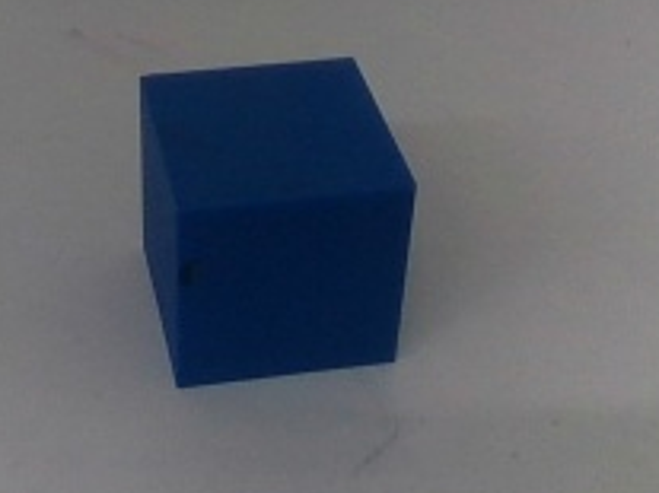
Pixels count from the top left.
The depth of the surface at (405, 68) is 43cm.
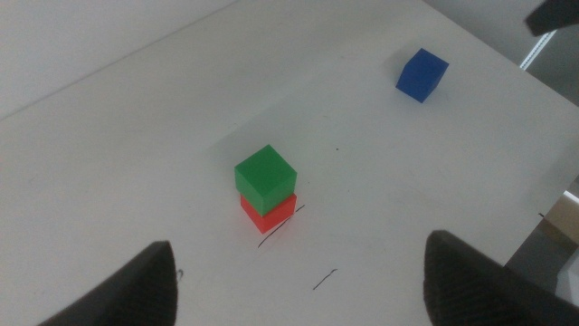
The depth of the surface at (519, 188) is 57cm.
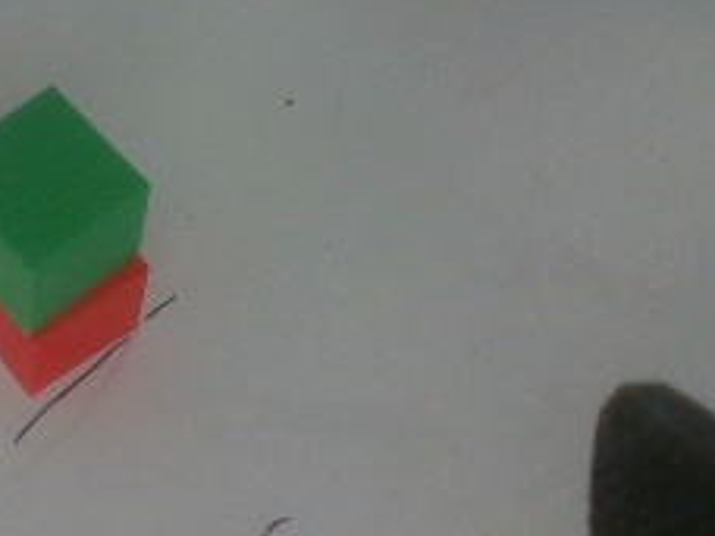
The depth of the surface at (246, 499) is 51cm.
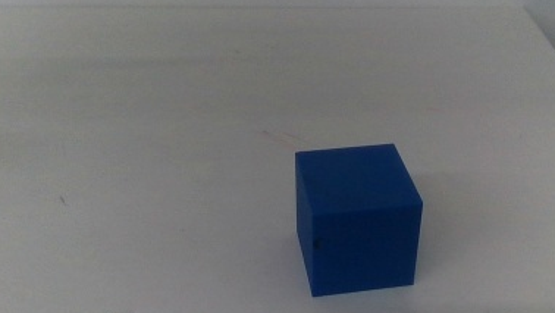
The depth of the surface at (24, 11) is 64cm.
